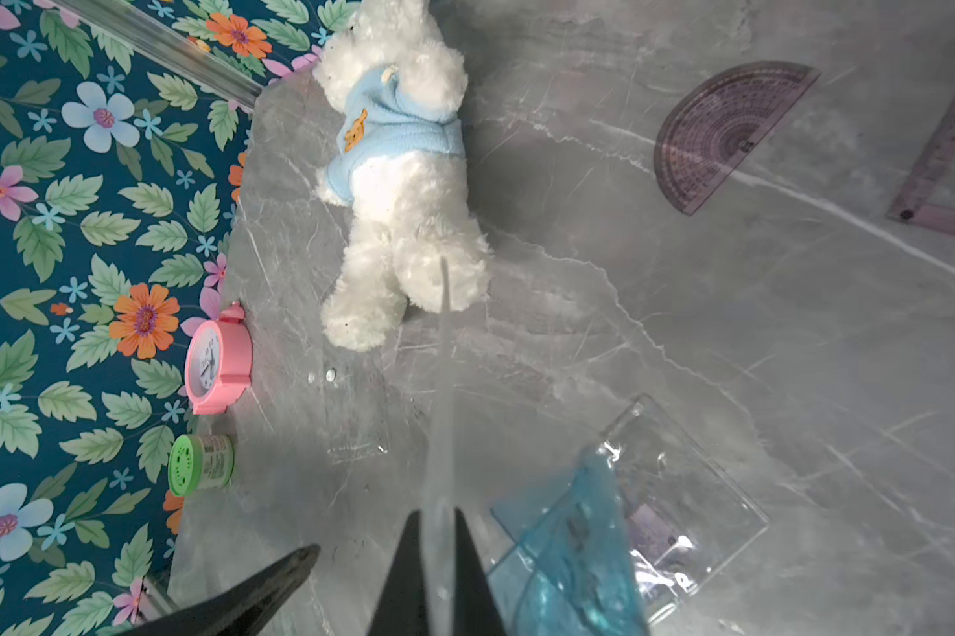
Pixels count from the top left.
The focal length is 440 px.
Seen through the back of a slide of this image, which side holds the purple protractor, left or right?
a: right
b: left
b: left
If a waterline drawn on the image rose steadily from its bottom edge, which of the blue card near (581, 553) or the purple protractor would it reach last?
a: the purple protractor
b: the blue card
a: the purple protractor
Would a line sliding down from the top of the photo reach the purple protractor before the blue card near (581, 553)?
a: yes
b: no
a: yes
